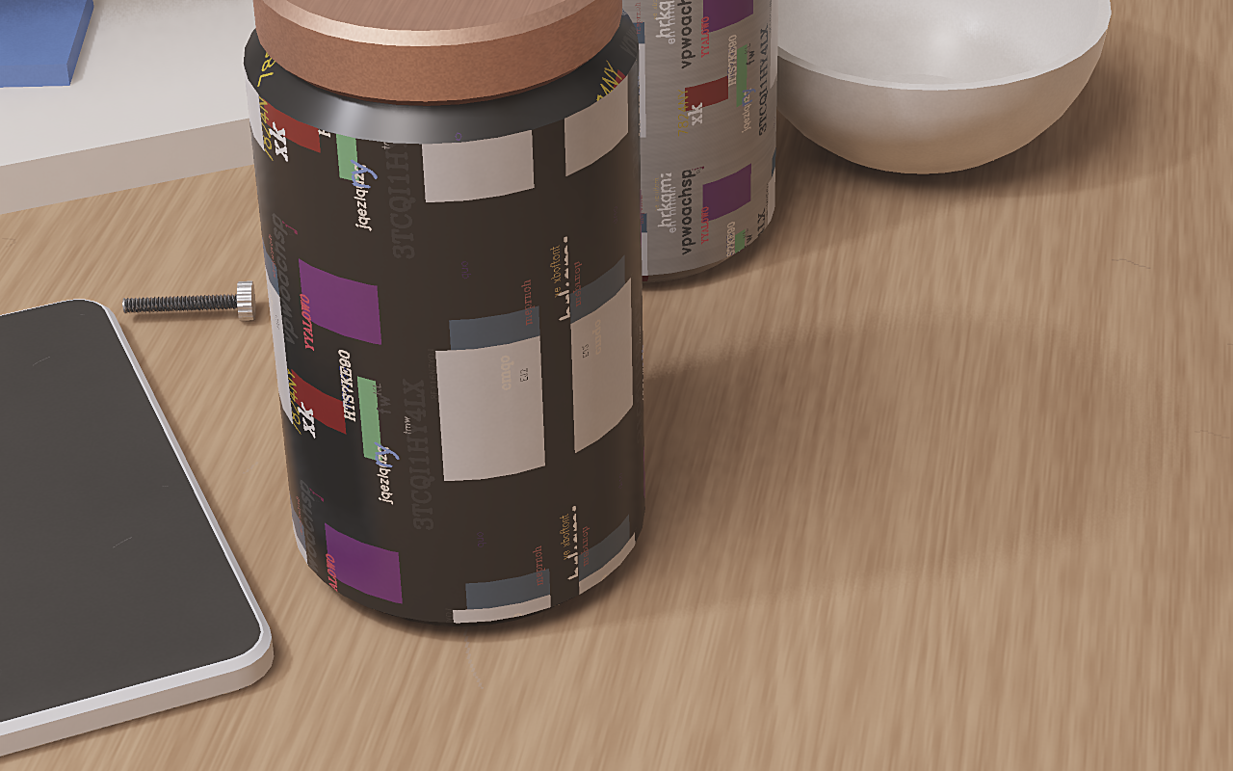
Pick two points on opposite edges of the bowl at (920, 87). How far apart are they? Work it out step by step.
Physical size ≈ 7.7 cm
Edge pixels: (777, 87), (1083, 87)
Apparent size = 1083 - 777 = 306 px
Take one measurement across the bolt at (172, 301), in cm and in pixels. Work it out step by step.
Physical size ≈ 3.2 cm
Edge pixels: (122, 301), (254, 301)
Apparent size = 254 - 122 = 132 px
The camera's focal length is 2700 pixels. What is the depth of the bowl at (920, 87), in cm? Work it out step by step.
Distance = focal length * physical size / apparent size = 2700 * 7.7 / 306 = 67.9 cm
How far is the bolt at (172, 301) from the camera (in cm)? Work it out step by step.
Distance = focal length * physical size / apparent size = 2700 * 3.2 / 132 = 65.5 cm
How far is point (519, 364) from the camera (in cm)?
51.4
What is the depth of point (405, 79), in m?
0.479
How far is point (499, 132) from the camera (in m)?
0.485
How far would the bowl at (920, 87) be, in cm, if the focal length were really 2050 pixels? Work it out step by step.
Distance = focal length * physical size / apparent size = 2050 * 7.7 / 306 = 51.6 cm
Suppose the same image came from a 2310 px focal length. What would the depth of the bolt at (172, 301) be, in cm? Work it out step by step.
Distance = focal length * physical size / apparent size = 2310 * 3.2 / 132 = 56.0 cm
